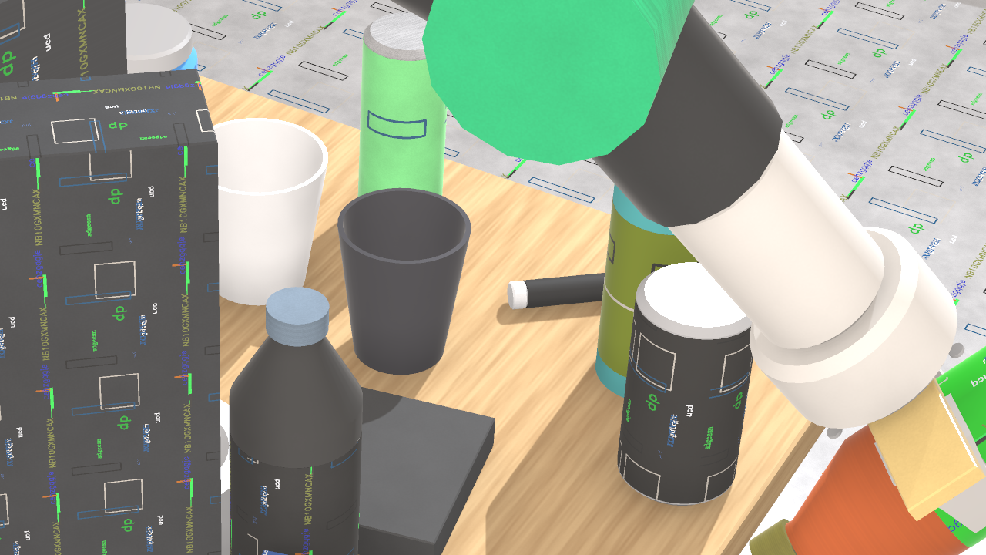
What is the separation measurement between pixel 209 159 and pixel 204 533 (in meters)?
0.204

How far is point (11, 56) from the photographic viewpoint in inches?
47.72

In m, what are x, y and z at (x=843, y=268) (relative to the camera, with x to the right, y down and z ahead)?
(0.102, -0.003, 0.711)

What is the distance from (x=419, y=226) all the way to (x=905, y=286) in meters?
0.719

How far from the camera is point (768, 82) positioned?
10.134 ft

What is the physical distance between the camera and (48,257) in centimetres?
101.0

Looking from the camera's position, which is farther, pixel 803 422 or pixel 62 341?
pixel 803 422

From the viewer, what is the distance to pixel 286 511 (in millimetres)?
1189

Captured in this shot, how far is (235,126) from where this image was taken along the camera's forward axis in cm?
146.1

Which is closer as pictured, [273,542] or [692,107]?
[692,107]

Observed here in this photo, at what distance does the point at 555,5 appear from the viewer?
62.8 centimetres

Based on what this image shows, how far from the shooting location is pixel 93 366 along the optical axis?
1.048m

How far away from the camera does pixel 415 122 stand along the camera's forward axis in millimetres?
1476

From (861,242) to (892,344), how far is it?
0.032 meters

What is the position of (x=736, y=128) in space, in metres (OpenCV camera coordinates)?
(0.067, -0.041, 0.676)

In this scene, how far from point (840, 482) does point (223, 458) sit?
581mm

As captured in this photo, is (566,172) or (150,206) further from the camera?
(566,172)

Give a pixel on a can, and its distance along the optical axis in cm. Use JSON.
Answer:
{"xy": [399, 109], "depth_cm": 146.9}

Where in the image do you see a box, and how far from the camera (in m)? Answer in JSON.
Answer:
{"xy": [416, 472], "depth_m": 1.310}
